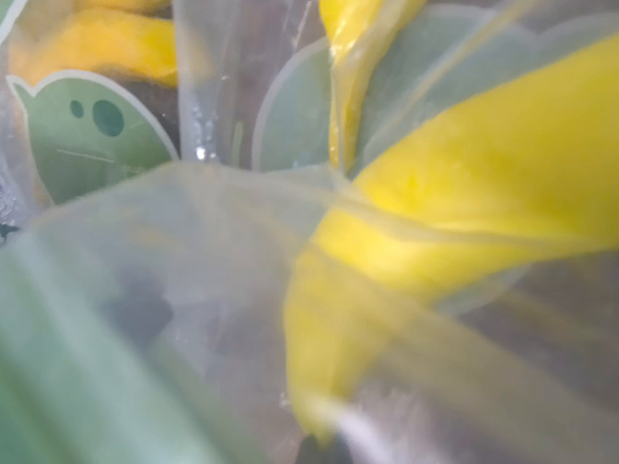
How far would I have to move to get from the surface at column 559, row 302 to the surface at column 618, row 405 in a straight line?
approx. 0.029m
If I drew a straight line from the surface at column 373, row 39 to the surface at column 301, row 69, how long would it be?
approx. 0.038m
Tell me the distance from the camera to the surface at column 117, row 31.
approx. 0.176m
